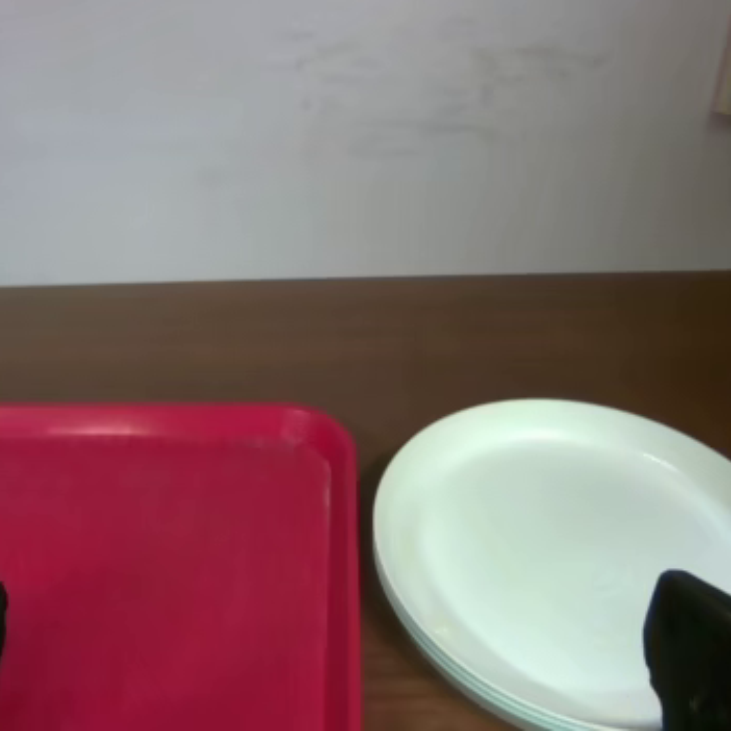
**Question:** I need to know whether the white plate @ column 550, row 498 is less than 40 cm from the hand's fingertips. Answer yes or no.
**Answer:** Yes.

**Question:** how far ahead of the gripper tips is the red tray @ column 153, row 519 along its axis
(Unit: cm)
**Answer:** Approximately 21.2 cm.

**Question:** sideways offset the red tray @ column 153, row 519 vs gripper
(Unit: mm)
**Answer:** 89 mm left.

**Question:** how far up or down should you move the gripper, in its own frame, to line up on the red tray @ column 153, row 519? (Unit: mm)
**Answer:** 153 mm down.

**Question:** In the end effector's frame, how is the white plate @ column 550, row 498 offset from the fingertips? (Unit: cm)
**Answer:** 11.8 cm right; 14.3 cm down; 21.6 cm forward.

